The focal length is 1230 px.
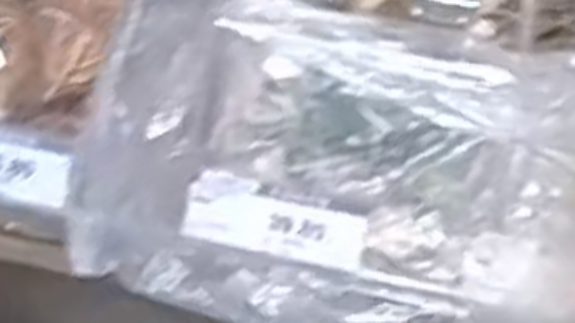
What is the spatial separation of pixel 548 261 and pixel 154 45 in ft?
0.80

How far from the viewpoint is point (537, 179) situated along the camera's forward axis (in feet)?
2.17

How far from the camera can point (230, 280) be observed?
0.69 metres

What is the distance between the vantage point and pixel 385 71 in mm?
670

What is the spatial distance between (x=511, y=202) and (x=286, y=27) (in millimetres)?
155

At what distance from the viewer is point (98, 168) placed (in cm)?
65.6

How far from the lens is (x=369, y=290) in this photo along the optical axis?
0.68 meters

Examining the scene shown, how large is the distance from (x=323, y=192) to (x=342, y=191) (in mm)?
11

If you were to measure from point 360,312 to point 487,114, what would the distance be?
130 mm

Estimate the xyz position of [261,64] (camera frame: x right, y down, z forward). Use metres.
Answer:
(-0.015, -0.054, 0.687)

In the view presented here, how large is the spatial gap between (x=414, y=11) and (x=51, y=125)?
0.23 metres

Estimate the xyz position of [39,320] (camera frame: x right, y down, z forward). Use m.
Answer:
(-0.196, 0.126, 0.971)

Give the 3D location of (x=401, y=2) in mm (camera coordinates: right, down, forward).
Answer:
(63, -88, 680)

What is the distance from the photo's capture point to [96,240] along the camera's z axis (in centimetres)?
66.0

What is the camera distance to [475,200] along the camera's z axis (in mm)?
670

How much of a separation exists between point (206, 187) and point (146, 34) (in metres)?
0.09

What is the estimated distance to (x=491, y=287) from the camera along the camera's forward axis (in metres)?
0.67

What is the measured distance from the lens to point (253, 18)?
2.225 ft
